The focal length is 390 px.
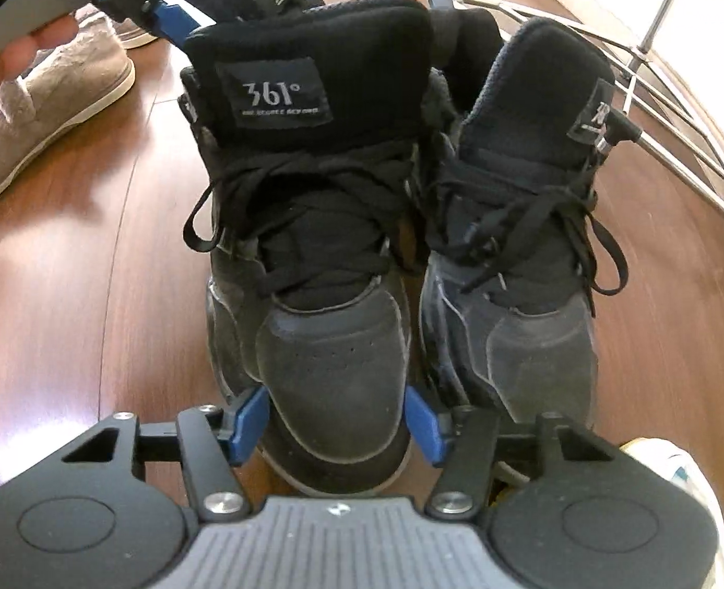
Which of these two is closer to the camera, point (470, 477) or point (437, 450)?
point (470, 477)

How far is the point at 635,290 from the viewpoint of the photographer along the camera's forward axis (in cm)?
23.8

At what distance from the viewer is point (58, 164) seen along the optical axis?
0.784 ft

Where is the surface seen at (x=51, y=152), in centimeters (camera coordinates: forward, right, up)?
(24.5, -27.4, 12.9)

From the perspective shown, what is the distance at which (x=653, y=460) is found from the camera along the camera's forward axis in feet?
0.592

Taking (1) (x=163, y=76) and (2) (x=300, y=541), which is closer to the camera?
(2) (x=300, y=541)

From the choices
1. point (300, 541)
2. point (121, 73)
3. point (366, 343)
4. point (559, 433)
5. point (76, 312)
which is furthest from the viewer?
point (121, 73)

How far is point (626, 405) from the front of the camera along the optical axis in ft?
0.659

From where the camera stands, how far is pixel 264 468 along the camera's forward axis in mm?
170

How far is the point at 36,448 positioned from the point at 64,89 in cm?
28.4

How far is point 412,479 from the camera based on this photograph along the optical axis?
17.6 cm

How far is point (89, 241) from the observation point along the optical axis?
21.2cm

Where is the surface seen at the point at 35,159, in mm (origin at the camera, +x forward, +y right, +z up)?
(240, -293, 125)

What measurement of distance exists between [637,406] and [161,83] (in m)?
0.467

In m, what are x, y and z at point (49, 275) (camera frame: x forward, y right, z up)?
(0.199, -0.210, 0.014)

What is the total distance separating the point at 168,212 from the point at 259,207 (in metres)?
0.126

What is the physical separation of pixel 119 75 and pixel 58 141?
0.085 meters

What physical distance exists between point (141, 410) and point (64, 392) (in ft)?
0.185

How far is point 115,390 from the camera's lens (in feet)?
0.581

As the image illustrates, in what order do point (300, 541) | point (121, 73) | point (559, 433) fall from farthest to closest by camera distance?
point (121, 73) > point (559, 433) > point (300, 541)

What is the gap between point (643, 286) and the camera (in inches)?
9.47

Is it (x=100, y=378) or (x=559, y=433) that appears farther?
(x=100, y=378)

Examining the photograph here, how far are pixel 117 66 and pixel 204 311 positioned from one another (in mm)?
271
